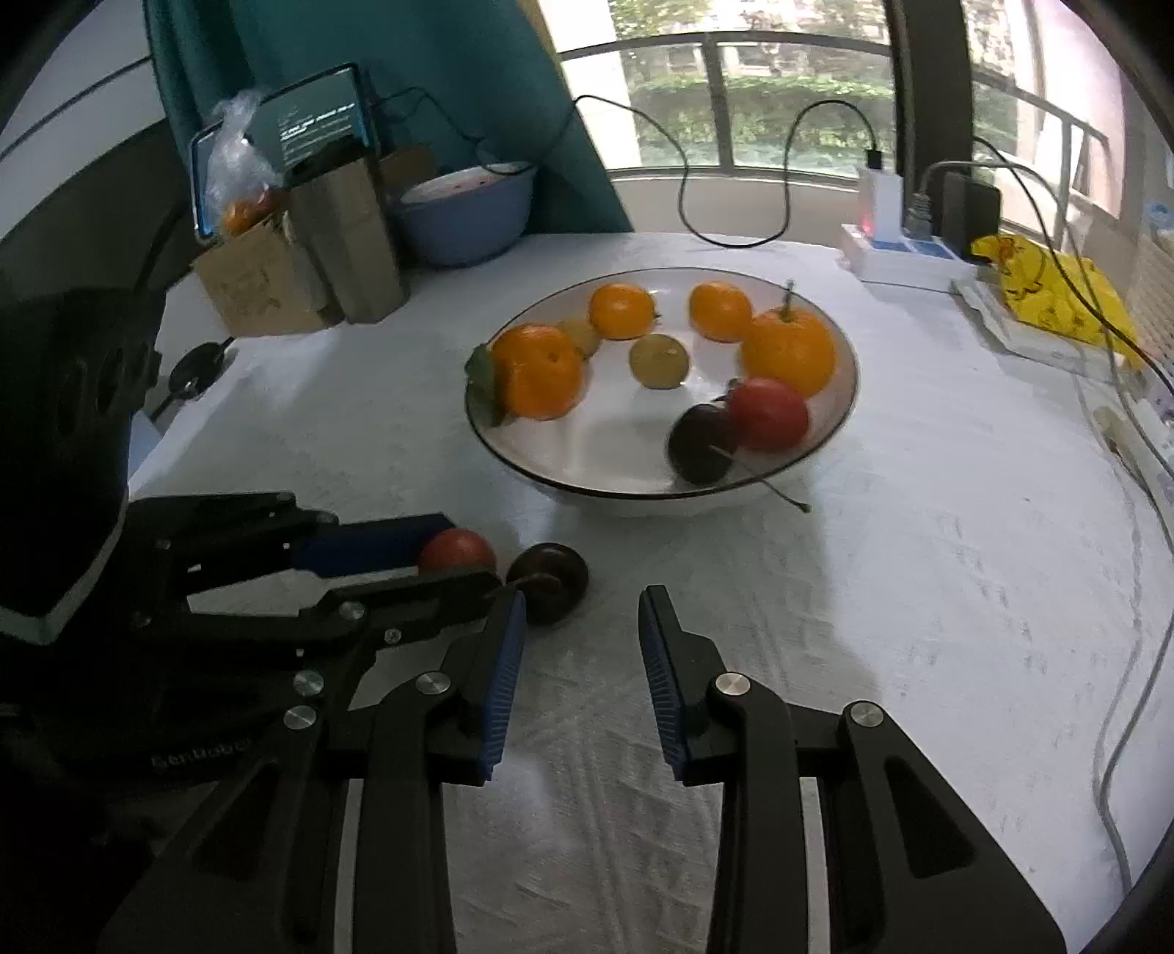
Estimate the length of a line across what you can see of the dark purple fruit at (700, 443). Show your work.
Real size ≈ 2.4 cm
Edges: (669, 435), (733, 453)
Size in the image = √((733 − 669)² + (453 − 435)²) = 66 px
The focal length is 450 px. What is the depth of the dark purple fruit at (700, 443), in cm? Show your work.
Depth = focal length × real size ÷ size in the image = 450 × 2.4 ÷ 66 = 16.4 cm
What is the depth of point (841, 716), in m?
0.066
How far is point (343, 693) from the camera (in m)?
0.081
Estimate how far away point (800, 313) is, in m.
0.168
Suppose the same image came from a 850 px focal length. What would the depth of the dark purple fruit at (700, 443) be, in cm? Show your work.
Depth = focal length × real size ÷ size in the image = 850 × 2.4 ÷ 66 = 30.9 cm
